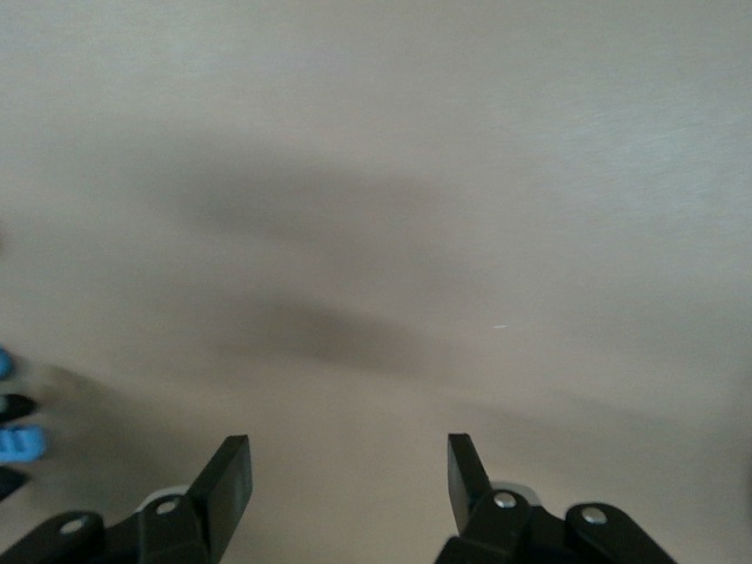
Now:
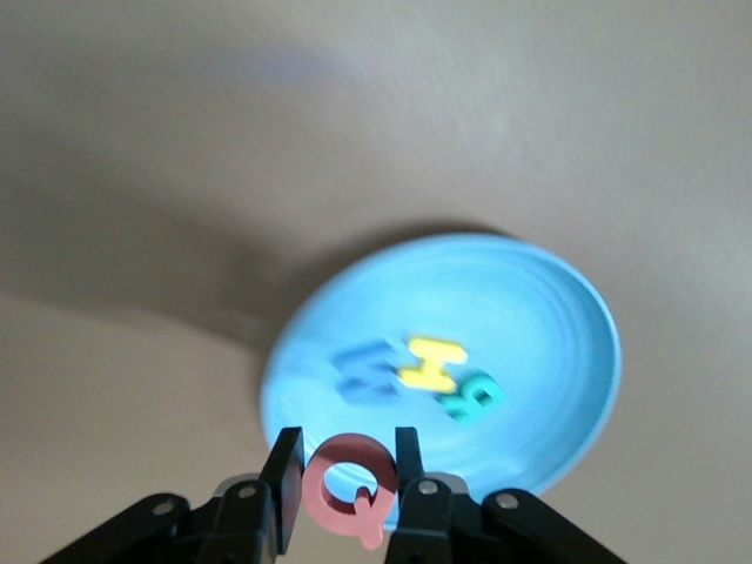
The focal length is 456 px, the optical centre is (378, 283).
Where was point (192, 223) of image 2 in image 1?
[706, 339]
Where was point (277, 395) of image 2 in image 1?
out of view
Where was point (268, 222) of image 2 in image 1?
out of view
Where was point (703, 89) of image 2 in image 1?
out of view
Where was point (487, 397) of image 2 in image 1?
out of view
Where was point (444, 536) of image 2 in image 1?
on the gripper
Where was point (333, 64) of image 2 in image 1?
out of view
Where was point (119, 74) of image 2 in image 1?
[653, 224]
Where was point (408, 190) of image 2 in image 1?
out of view
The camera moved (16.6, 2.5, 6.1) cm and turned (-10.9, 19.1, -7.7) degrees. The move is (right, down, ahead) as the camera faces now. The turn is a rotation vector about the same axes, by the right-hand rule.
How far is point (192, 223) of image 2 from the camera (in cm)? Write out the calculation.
Same point in image 1: (706, 339)
Lens distortion: small
Corrected for the turn = (706, 339) rotated by (10.9, -19.1, 7.7) degrees = (509, 277)
Shift in x = 509 - 192 = 317 px
Pixels from centre = 509 - 378 = 131 px
Depth = (focal length × move right - pixels from centre × move ahead) / shift = (456 × 16.6 - 131 × 6.1) / 317 = (7569.6 - 799.1) / 317 = 6770.5 / 317 = 21.4 cm
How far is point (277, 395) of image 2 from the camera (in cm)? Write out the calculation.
Same point in image 1: out of view, so can't triangulate
Estimated depth ≈ 23.7 cm
